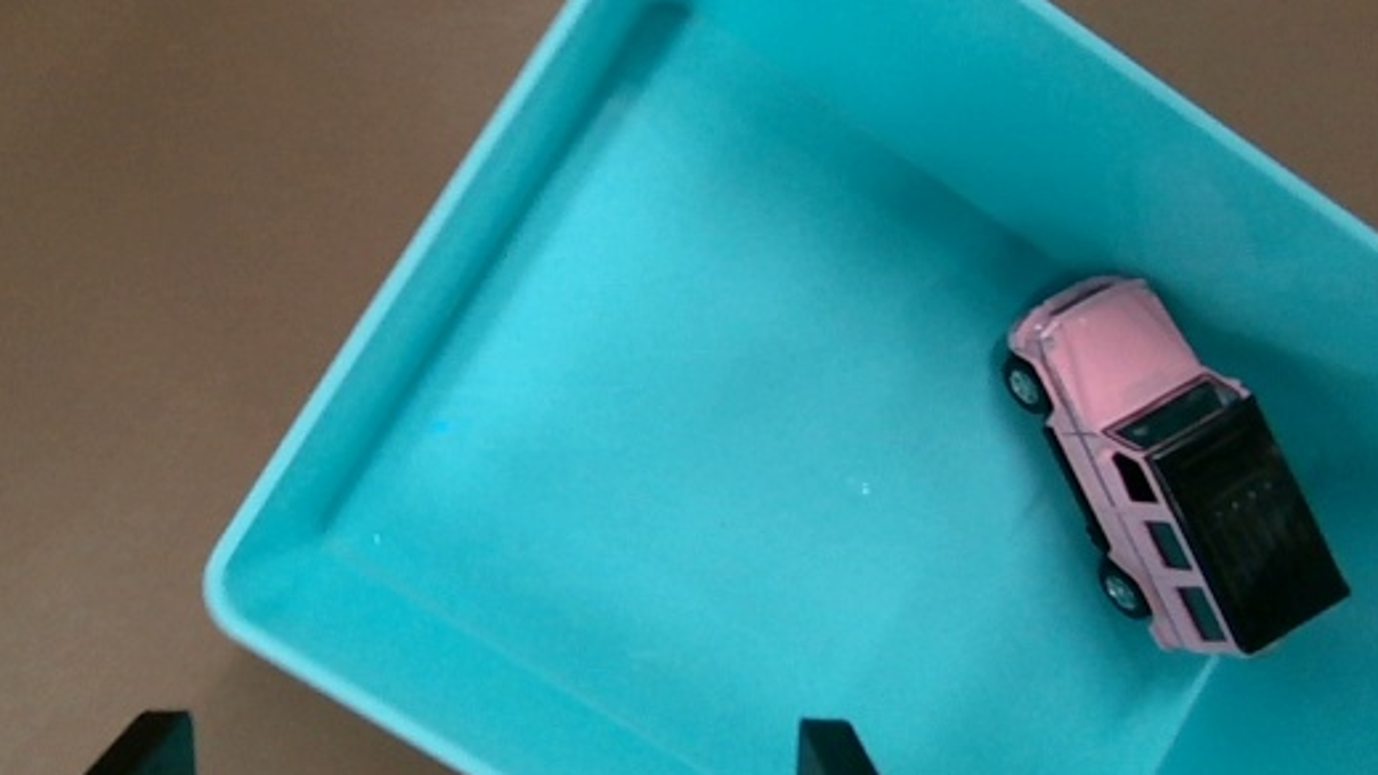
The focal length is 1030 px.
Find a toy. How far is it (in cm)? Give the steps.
Pixel: (1198, 521)
Edge pixels: (1075, 284), (1257, 650)
Size in pixels = sqrt((1257 - 1075)^2 + (650 - 284)^2) = 409 px
Actual size: about 11.1 cm
Distance from the camera = focal length * actual size / size in pixels = 1030 * 11.1 / 409 = 28.0 cm
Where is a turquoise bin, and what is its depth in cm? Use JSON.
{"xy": [662, 471], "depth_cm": 31.3}
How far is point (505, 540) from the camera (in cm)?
30.4
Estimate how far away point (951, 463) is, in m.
0.324
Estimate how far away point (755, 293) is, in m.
0.317
